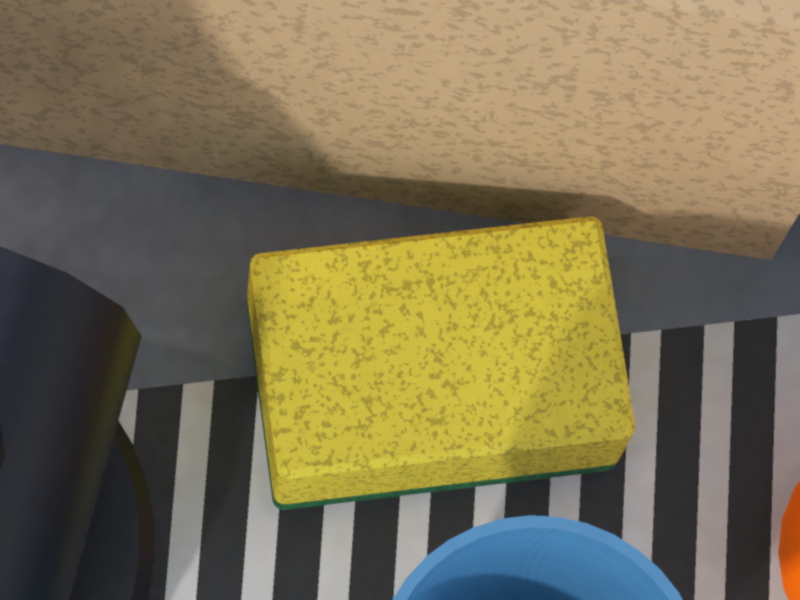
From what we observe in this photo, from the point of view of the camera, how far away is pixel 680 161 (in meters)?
0.854

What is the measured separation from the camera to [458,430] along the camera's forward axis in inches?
33.79

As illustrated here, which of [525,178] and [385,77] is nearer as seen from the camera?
[385,77]

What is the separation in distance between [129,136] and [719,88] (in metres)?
0.180

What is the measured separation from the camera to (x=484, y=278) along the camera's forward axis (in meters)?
0.871

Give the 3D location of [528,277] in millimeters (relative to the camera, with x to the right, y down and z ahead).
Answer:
(35, -6, 872)

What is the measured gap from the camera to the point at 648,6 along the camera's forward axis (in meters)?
0.757

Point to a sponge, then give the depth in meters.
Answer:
(438, 362), 0.863 meters

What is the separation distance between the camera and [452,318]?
0.867 meters

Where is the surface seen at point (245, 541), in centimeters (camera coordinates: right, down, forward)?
(-4.2, 6.6, 88.7)

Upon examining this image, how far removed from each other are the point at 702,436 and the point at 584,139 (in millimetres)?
105

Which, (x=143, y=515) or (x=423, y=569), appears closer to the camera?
(x=423, y=569)

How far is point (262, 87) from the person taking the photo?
84.3 cm

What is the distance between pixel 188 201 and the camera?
2.996 feet

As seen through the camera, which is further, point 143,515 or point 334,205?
point 334,205

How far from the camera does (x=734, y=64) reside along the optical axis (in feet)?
2.574

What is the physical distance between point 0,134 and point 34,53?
69mm

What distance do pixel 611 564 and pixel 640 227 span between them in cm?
14.0
